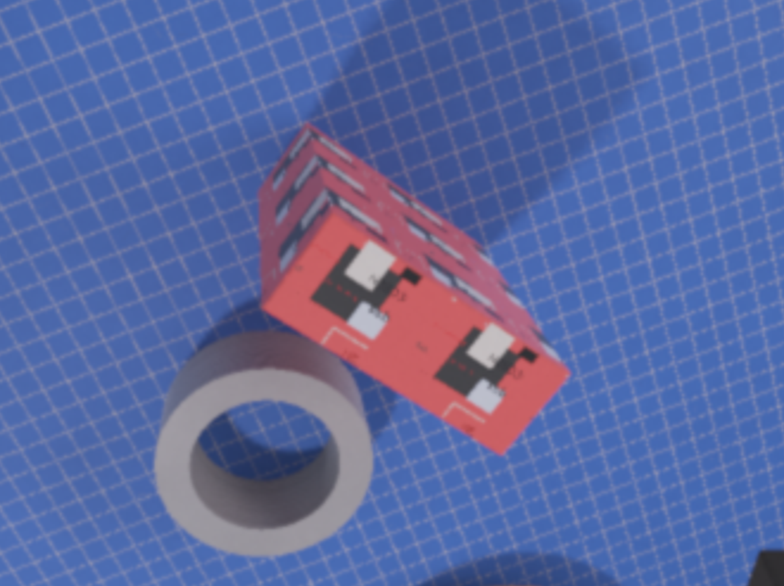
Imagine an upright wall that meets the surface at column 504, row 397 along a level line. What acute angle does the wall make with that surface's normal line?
0 deg
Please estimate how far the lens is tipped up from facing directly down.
22 deg
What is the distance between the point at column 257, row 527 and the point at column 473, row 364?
200 mm
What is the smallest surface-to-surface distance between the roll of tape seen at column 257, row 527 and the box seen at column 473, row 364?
52 mm
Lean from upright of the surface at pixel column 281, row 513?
1 deg
